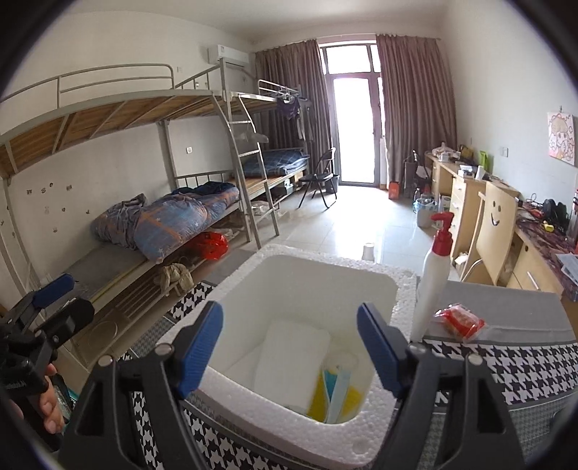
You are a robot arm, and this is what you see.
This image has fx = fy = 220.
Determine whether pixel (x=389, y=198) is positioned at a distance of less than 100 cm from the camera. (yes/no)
No
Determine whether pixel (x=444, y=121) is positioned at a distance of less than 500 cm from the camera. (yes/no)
Yes
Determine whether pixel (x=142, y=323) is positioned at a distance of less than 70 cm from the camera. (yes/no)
No
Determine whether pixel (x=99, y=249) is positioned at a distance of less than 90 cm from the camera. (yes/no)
No
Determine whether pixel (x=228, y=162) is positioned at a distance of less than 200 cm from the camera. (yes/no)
No
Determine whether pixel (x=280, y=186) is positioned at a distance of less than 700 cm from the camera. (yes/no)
Yes
